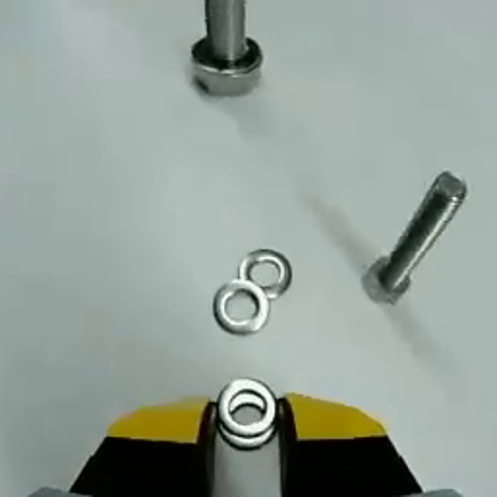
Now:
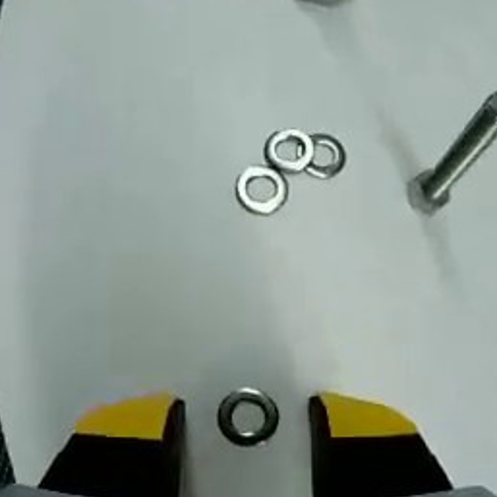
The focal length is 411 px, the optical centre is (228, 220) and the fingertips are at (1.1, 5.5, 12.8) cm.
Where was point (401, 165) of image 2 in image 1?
[352, 259]
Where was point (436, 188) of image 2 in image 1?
[394, 278]
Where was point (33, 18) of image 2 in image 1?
out of view
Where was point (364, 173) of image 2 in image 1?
[319, 279]
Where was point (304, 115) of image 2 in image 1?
[238, 229]
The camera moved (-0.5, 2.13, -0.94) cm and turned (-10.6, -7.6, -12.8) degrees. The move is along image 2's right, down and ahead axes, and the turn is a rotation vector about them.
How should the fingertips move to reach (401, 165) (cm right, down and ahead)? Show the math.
Same point in image 1: (352, 259)
Lens distortion: too large to triangulate
Depth ≈ 15.6 cm
Right of the camera ≈ 7.0 cm
Down from the camera ≈ -2.2 cm
Offset = (right, down, depth) - fingertips = (7.0, -2.2, 15.6) - (1.1, 5.5, 12.8) = (5.9, -7.7, 2.8) cm
Is that point where the fingertips would close? no
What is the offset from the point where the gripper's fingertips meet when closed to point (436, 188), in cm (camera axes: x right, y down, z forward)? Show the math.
Same point in image 1: (394, 278)
Lens distortion: too large to triangulate
Depth ≈ 13.9 cm
Right of the camera ≈ 7.7 cm
Down from the camera ≈ -1.2 cm
Offset = (right, down, depth) - fingertips = (7.7, -1.2, 13.9) - (1.1, 5.5, 12.8) = (6.6, -6.7, 1.1) cm
Is that point where the fingertips would close? no
